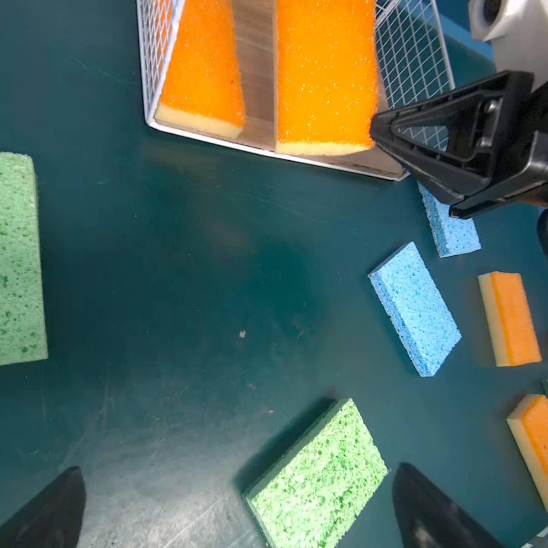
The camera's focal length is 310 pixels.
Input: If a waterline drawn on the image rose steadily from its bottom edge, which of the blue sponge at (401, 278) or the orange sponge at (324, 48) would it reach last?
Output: The orange sponge.
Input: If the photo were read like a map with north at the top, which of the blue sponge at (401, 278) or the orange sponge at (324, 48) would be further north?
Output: The orange sponge.
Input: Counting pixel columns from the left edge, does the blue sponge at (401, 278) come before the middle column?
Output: No.
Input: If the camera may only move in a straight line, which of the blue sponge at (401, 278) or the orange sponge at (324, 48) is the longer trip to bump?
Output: The blue sponge.
